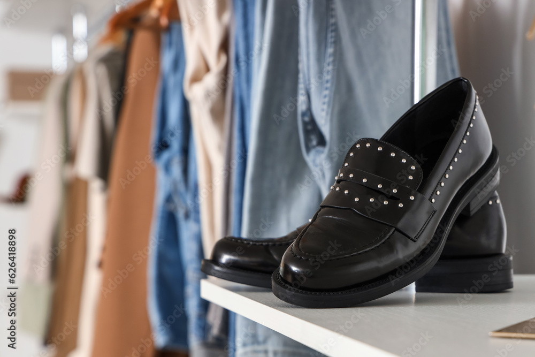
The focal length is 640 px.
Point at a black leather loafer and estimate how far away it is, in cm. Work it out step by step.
Position in the image: (445, 275)
Endpoints: (203, 262), (513, 251)
Span in pixels = √((513 - 203)² + (262 - 251)²) = 310 px
Real span ≈ 28.8 cm
Depth = focal length × real span / span in pixels = 640 × 28.8 / 310 = 59.5 cm
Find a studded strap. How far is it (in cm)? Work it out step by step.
Position in the image: (382, 187)
Endpoints: (344, 161), (428, 220)
Span in pixels = √((428 - 344)² + (220 - 161)²) = 103 px
Real span ≈ 8.5 cm
Depth = focal length × real span / span in pixels = 640 × 8.5 / 103 = 52.8 cm
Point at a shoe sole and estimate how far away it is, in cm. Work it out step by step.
Position in the image: (412, 264)
Endpoints: (295, 304), (497, 181)
Span in pixels = √((497 - 295)² + (304 - 181)²) = 237 px
Real span ≈ 19.2 cm
Depth = focal length × real span / span in pixels = 640 × 19.2 / 237 = 51.8 cm
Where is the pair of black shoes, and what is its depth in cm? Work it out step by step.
Position in the image: (394, 217)
Endpoints: (206, 273), (497, 161)
Span in pixels = √((497 - 206)² + (273 - 161)²) = 312 px
Real span ≈ 26.7 cm
Depth = focal length × real span / span in pixels = 640 × 26.7 / 312 = 54.8 cm
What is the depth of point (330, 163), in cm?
74.0
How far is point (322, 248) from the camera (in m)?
0.507
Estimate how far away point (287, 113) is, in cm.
81.4
